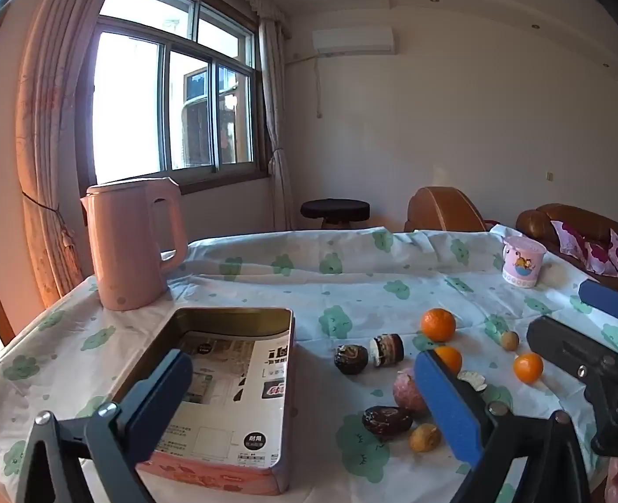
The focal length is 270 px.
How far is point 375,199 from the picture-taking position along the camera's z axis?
2.544 m

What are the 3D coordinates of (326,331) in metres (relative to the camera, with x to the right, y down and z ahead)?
(0.022, 0.101, 0.331)

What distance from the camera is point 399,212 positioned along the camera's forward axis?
2.514m

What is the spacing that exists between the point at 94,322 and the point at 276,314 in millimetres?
325

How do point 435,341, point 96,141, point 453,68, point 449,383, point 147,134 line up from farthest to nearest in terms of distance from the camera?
point 453,68
point 147,134
point 96,141
point 435,341
point 449,383

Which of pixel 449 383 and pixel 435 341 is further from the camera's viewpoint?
pixel 435 341

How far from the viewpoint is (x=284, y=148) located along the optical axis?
239.4cm

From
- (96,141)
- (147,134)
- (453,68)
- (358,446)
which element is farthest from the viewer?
(453,68)

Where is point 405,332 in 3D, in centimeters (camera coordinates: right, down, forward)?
(12.7, 10.2, 32.1)

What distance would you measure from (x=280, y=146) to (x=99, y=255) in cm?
220.5

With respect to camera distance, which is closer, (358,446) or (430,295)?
(358,446)

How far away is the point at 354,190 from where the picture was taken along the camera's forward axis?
2.573 metres

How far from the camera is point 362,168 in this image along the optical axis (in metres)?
2.491

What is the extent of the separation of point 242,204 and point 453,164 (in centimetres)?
196.4

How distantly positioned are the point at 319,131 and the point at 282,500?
8.941ft

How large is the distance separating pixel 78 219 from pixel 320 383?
1.113m

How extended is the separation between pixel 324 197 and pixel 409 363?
2.483m

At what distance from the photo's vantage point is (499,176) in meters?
2.082

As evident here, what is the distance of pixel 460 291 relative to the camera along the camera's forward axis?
413mm

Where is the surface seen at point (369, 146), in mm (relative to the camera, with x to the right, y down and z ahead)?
(578, -1022, 2409)

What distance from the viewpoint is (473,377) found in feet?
0.651

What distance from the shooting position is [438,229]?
1.346 metres

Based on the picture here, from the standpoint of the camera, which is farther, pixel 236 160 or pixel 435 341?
pixel 236 160
